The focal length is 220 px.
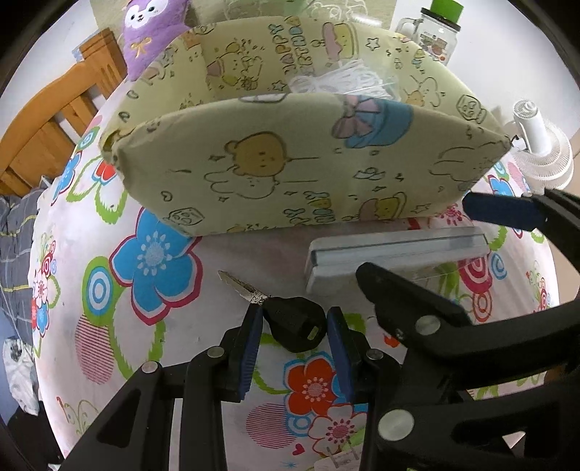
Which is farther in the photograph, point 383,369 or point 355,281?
point 355,281

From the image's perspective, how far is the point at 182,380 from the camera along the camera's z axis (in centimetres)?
6.2

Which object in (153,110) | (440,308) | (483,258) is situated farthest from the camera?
(483,258)

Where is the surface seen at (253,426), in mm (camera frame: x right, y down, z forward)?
(-25, 110, 108)

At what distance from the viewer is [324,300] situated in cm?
13.4

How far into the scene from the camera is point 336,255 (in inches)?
3.90

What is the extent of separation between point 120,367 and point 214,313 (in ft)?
0.311

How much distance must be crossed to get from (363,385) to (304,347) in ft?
0.186

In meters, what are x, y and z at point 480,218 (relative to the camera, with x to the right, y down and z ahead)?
(0.121, -0.022, 0.104)

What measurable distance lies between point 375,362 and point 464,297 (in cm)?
12.8

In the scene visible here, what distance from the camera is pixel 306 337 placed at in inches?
4.51

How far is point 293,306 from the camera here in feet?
0.396

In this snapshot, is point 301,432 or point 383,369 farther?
point 301,432

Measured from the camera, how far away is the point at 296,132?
2.42 inches

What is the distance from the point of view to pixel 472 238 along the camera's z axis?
0.103 metres

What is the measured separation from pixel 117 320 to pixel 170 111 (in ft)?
0.487

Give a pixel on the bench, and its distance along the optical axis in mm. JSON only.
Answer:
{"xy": [225, 254], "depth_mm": 141}

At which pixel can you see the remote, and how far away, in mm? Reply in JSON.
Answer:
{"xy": [296, 324], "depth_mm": 116}

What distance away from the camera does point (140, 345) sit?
0.120 m
